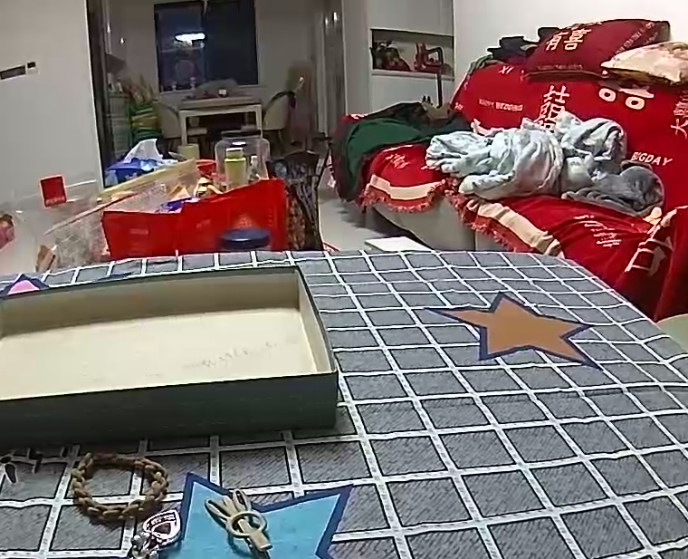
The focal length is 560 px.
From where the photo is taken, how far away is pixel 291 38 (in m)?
5.756

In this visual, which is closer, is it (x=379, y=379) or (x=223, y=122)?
(x=379, y=379)

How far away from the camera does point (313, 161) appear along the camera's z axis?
1.255 m

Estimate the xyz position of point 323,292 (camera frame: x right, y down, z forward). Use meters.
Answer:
(-0.020, 0.012, 0.550)

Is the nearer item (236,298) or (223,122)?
(236,298)

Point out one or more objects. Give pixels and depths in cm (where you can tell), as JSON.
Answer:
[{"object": "braided brown bracelet", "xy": [118, 486]}, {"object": "empty grey tray", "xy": [122, 413], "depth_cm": 29.7}]

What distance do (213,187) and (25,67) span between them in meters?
4.104

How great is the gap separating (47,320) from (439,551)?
0.408m

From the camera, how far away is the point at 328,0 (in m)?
5.558

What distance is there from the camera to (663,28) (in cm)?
181.2

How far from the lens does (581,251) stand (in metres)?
1.251

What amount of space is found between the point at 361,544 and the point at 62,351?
309mm

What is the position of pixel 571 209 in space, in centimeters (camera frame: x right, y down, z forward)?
(63.1, -22.3, 146.7)

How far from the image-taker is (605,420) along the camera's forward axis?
0.343 m

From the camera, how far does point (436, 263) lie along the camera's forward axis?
2.122 feet

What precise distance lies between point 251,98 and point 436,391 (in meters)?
5.903

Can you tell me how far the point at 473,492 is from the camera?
0.271m

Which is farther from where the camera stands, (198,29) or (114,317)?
(198,29)
